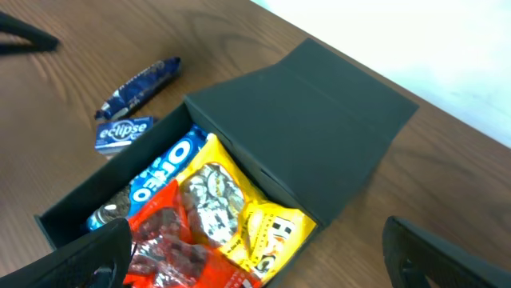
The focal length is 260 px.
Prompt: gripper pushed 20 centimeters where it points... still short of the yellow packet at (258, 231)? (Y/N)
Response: N

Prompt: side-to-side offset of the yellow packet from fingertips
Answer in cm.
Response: The arm's lateral step to align the jaws with the yellow packet is 0.4 centimeters to the right.

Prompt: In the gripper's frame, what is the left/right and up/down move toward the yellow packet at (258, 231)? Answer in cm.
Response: Aligning the claw with the yellow packet at (258, 231) in the gripper's frame takes 0.4 centimeters to the right and 10.7 centimeters down.

